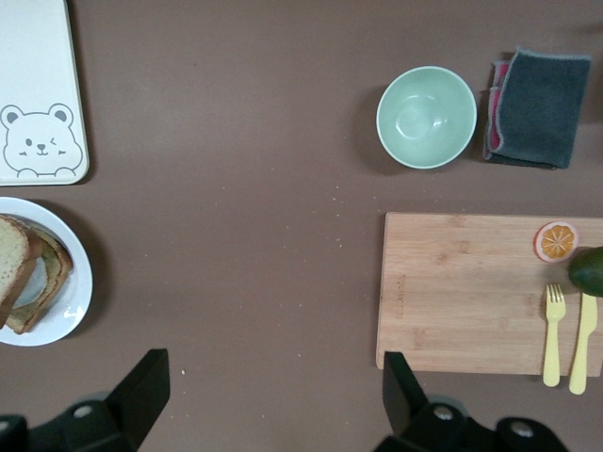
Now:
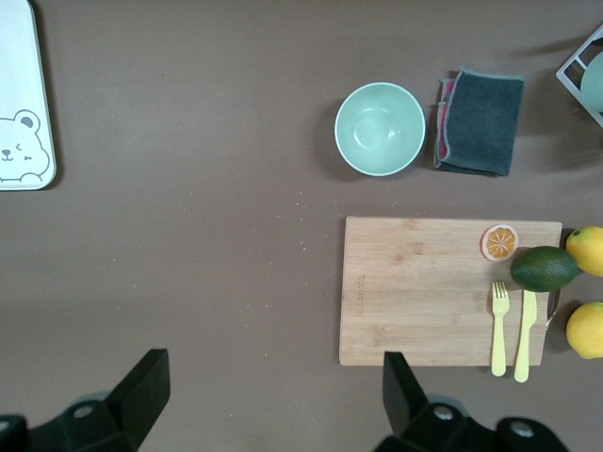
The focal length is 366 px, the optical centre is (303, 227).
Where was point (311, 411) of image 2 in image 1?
[345, 414]
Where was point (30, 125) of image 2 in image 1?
[64, 119]
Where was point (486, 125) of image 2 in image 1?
[544, 112]
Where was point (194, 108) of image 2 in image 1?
[227, 99]
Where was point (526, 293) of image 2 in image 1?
[585, 297]
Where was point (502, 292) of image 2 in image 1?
[558, 295]
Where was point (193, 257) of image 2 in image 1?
[225, 254]
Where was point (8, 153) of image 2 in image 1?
[42, 147]
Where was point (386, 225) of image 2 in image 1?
[430, 222]
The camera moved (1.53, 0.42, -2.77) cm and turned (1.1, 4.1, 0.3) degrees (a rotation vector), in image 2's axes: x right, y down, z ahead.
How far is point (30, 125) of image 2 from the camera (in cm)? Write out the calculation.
Match in image 1: (64, 119)
Lens distortion: small
Without the rotation = (64, 119) rotated by (-1.1, -4.1, -0.3) degrees = (26, 123)
Disparity in x = 26 - 30 = -4 px, too small to triangulate
Depth by eye: about 51.2 cm
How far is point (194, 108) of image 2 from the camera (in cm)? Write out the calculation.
Match in image 1: (227, 99)
Lens distortion: small
Without the rotation = (227, 99) rotated by (-1.1, -4.1, -0.3) degrees = (199, 105)
Disparity in x = 199 - 194 = 5 px, too small to triangulate
Depth by eye: about 51.8 cm
